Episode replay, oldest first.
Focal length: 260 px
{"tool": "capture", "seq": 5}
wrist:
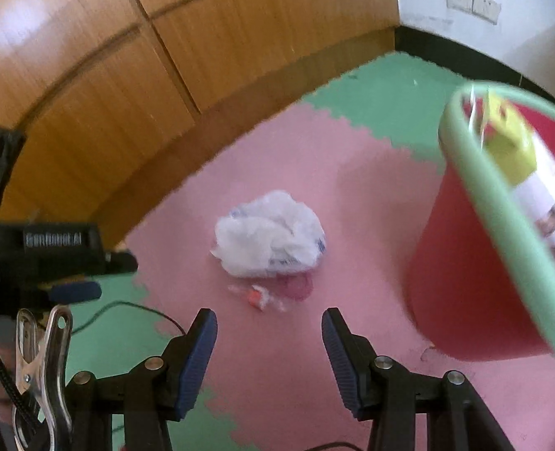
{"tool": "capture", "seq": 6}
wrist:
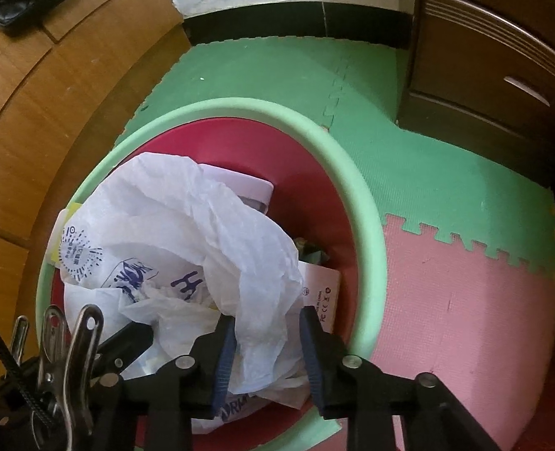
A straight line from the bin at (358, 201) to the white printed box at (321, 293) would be 0.08 m long.
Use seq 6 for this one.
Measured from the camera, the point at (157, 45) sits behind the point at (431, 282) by 0.26 m.
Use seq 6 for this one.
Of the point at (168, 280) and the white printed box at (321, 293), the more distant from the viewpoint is the white printed box at (321, 293).
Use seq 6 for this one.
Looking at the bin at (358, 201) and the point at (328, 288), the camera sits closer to the bin at (358, 201).
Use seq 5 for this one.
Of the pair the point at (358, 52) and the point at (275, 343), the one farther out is the point at (358, 52).
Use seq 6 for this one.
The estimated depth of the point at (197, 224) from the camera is 0.11 m.
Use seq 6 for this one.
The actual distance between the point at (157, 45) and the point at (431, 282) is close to 0.90 m.
